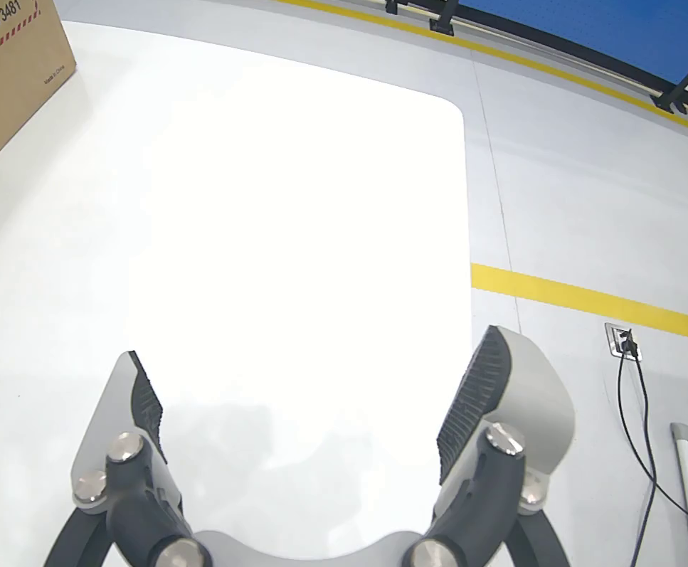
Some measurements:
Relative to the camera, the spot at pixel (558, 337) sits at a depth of 1071 mm.
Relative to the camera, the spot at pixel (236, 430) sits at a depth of 211 mm.
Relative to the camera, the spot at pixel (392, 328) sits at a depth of 269 mm.
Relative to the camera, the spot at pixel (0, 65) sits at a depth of 266 mm.
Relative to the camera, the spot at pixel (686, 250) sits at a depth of 1533 mm.
